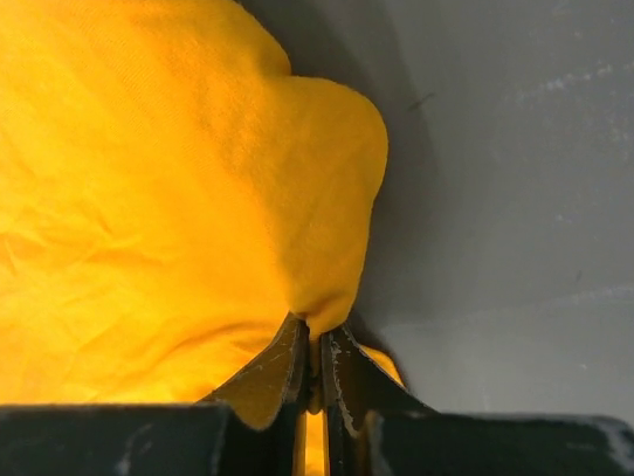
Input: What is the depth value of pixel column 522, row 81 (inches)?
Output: 4.3 in
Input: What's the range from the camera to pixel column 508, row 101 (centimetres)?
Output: 11.2 cm
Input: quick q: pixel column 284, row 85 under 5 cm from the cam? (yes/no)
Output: no
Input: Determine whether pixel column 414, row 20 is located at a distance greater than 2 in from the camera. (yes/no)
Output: yes
